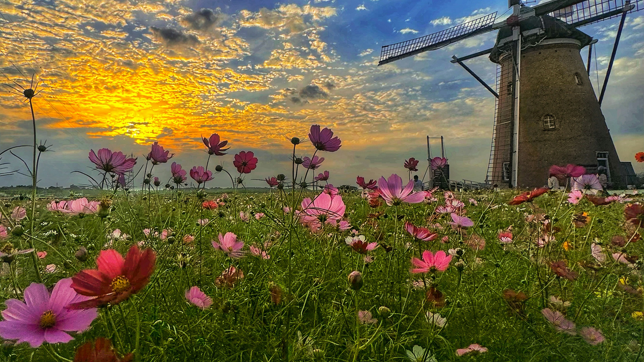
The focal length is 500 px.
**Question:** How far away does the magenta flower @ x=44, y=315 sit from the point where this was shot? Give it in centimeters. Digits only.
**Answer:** 38

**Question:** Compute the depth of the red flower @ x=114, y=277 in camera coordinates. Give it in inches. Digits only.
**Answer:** 15

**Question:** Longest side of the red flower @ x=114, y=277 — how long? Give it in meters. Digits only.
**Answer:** 0.07

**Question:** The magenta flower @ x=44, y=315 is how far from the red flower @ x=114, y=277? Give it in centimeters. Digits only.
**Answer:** 7

